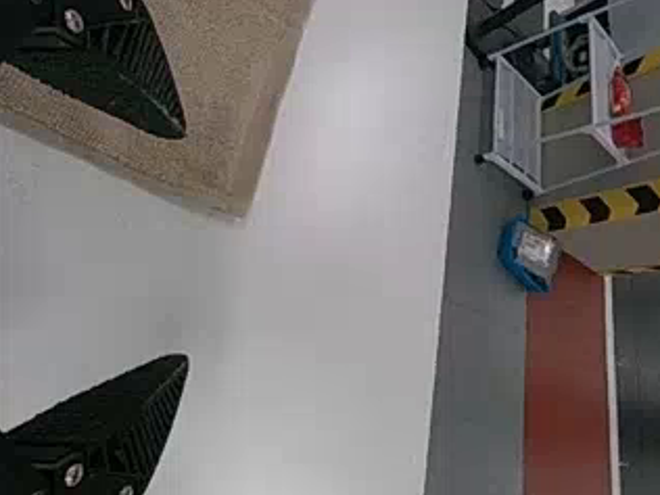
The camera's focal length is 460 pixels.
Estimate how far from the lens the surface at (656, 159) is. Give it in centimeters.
Roughly 168.7 centimeters from the viewpoint.
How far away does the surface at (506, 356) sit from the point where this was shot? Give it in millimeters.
1803 millimeters.
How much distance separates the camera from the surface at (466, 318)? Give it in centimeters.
Looks like 168.4 centimeters.
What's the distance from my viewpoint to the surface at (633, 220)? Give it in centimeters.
Depth: 183.3 centimeters.
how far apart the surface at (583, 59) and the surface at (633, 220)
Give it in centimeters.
Approximately 88.5 centimeters.
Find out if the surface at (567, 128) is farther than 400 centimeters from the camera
no
